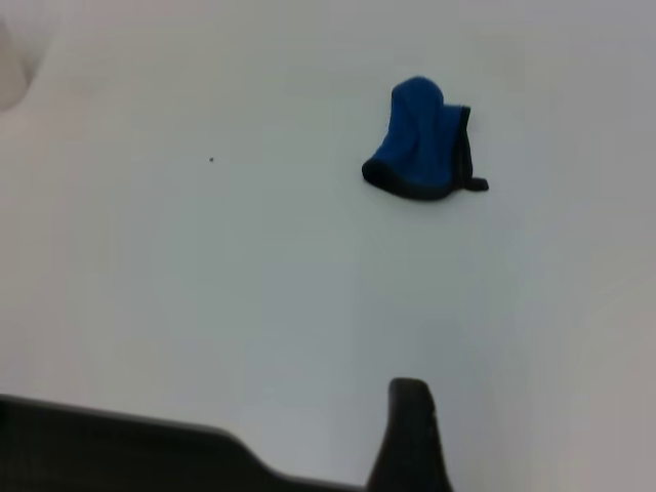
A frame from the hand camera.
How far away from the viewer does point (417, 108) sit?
Approx. 59.7 centimeters.
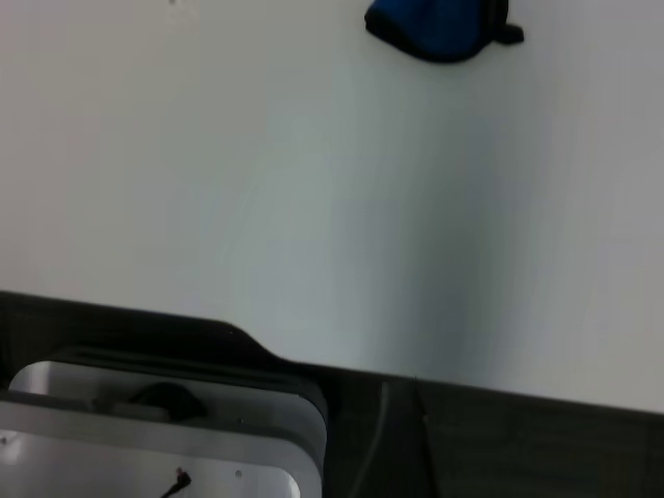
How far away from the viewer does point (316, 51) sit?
Approx. 46.9 centimeters.
